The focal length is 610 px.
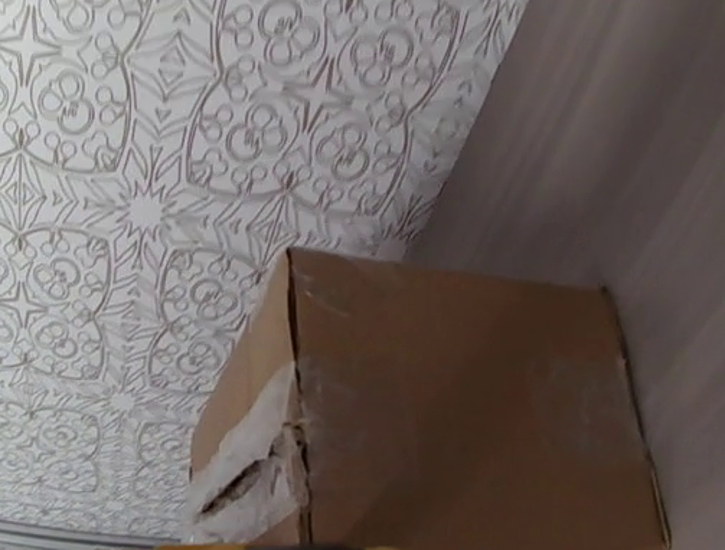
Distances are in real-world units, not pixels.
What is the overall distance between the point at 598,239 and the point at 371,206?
22.7cm

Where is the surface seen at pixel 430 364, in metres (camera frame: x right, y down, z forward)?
(0.025, 0.033, 0.220)

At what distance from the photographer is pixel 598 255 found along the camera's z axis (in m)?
0.289

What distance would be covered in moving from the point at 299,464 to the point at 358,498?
22mm

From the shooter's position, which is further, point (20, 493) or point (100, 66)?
point (20, 493)

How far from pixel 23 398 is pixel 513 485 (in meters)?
0.547

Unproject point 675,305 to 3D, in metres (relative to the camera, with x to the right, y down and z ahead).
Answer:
(0.138, 0.014, 0.237)

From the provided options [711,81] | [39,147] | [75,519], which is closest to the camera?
[711,81]

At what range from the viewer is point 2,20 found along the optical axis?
32.1 cm

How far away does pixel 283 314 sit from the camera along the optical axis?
212 mm

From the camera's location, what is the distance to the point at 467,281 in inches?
9.68

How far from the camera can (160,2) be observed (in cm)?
34.3

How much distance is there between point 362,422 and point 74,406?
0.497 meters

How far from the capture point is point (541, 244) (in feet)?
1.097

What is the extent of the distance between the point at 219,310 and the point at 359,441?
35.5cm

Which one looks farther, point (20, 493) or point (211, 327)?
point (20, 493)

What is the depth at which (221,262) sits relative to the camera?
0.493m

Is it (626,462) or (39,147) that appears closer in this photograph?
(626,462)

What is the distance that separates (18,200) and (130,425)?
30.1 centimetres

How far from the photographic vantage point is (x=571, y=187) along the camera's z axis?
31.3cm

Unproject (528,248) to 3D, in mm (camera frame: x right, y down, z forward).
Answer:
(98, -15, 346)

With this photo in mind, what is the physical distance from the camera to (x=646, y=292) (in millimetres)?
254

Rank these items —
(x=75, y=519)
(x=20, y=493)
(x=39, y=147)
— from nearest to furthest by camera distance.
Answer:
(x=39, y=147), (x=20, y=493), (x=75, y=519)
